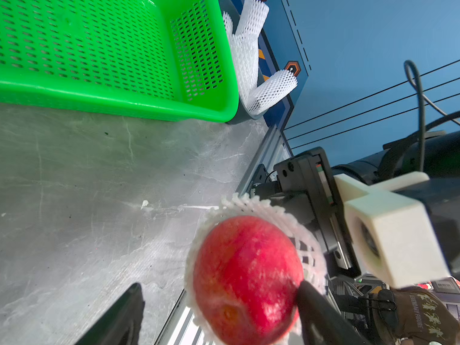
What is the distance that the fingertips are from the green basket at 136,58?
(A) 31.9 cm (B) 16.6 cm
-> A
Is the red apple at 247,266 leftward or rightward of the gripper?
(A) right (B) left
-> A
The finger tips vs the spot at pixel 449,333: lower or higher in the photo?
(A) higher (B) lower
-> A
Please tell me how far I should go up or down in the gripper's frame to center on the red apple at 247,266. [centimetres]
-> up: 1.6 cm
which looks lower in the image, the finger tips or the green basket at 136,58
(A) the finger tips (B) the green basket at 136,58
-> A
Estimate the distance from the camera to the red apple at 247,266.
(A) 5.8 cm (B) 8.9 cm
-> B
